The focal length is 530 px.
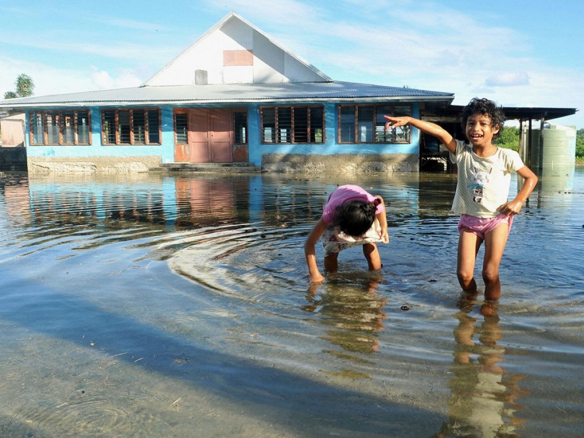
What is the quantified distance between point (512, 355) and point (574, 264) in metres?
2.55

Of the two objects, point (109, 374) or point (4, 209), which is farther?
point (4, 209)

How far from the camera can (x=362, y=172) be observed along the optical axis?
71.9 ft

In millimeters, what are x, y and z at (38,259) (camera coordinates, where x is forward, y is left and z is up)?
(5285, 2500, -398)

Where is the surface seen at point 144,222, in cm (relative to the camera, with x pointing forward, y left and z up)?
(780, 215, -6)

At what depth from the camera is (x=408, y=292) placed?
4052mm

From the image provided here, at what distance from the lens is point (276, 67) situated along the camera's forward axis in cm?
2615

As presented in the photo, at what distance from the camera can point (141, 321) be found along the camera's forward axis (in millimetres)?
3367

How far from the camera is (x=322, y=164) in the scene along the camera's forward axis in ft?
74.0

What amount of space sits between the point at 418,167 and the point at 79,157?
15.2 meters

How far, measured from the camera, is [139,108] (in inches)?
946

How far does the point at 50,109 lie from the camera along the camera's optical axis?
80.6 ft

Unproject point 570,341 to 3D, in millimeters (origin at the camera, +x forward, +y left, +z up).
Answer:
(2976, -1559, -684)

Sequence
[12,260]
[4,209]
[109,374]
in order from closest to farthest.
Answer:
1. [109,374]
2. [12,260]
3. [4,209]

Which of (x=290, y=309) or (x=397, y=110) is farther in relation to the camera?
(x=397, y=110)

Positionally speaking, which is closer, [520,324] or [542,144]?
[520,324]

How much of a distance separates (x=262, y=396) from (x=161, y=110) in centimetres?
2284

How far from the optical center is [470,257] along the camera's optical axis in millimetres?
3982

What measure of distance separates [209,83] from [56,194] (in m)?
15.5

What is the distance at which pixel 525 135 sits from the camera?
24.4 metres

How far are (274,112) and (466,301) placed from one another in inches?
801

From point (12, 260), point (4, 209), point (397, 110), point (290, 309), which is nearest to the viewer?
point (290, 309)

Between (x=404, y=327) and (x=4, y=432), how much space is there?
2154 millimetres
